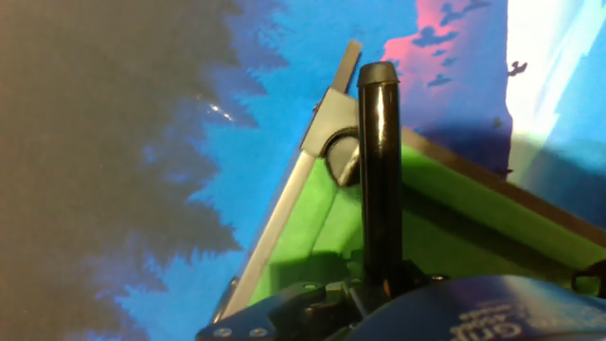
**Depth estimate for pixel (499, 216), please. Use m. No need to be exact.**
Its depth is about 0.24 m.

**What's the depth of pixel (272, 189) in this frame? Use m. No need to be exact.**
Close to 0.30 m.

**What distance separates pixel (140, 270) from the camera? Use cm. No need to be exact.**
Depth: 30 cm.

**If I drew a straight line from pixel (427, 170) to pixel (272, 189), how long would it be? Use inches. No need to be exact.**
Just about 5 in.

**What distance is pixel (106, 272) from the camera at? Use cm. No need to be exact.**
Close to 30 cm.

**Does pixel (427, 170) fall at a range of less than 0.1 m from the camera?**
no

